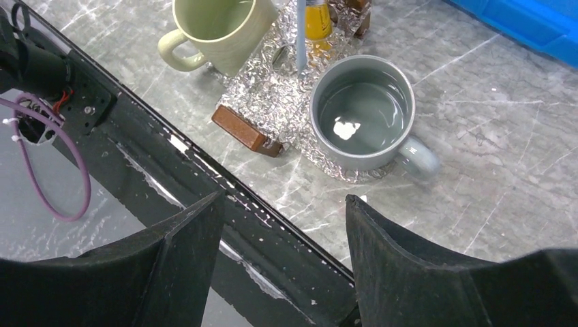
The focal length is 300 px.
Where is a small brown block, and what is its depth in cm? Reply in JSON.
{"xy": [237, 127], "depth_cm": 28.6}
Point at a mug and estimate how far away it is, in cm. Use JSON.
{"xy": [223, 25], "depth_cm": 37.4}
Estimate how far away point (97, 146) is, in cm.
40.9
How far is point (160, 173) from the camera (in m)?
0.39
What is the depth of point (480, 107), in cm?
31.5
